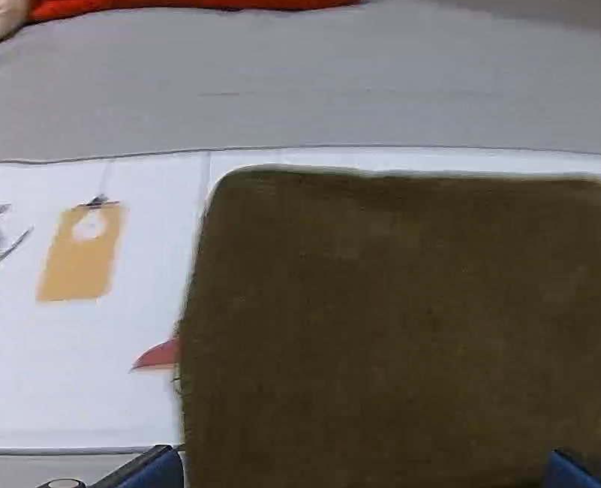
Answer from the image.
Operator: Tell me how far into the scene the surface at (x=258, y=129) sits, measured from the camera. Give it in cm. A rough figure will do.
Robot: 57cm
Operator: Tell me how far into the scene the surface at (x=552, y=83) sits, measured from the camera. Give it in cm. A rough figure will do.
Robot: 71cm
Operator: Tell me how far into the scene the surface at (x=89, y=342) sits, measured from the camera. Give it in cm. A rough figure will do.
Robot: 36cm
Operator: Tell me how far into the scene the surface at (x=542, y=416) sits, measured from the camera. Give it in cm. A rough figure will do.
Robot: 26cm
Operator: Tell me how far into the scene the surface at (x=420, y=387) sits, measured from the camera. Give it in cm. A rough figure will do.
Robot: 27cm
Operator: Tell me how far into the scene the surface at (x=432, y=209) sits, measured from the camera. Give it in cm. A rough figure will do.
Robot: 38cm
